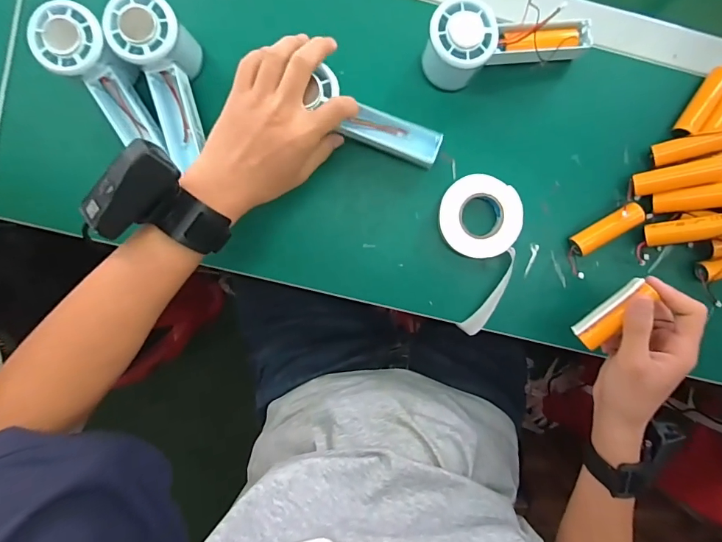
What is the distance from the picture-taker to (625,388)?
0.320 metres

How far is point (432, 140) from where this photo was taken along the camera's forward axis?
14.55 inches

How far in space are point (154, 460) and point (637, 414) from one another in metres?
0.381

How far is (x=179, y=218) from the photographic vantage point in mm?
328

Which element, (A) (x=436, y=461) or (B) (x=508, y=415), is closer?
(A) (x=436, y=461)

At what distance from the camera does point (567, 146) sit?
0.397 m

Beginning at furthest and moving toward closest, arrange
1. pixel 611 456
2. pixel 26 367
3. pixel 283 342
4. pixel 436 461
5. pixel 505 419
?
1. pixel 283 342
2. pixel 505 419
3. pixel 436 461
4. pixel 611 456
5. pixel 26 367

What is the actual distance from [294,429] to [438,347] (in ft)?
0.653

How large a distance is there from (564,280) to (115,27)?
0.456 m

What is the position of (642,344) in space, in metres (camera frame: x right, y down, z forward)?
(0.227, 0.059, 0.311)

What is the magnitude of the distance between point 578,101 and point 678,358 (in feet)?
0.847

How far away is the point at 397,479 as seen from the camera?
0.381 meters

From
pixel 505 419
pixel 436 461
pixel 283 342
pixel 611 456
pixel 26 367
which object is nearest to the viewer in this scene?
pixel 26 367

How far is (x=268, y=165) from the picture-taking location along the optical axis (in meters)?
0.342

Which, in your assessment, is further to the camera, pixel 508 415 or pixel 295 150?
pixel 508 415

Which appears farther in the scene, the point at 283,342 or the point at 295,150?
the point at 283,342

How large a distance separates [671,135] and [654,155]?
1.37 inches

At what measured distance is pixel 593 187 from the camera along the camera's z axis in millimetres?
392

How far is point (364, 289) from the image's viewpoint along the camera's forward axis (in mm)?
421

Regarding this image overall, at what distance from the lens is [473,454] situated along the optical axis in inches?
16.42

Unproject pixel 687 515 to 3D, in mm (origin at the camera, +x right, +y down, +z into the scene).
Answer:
(647, 486, 754)

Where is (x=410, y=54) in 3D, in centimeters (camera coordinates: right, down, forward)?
(4.9, -20.8, 39.8)

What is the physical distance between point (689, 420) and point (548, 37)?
25.87 inches
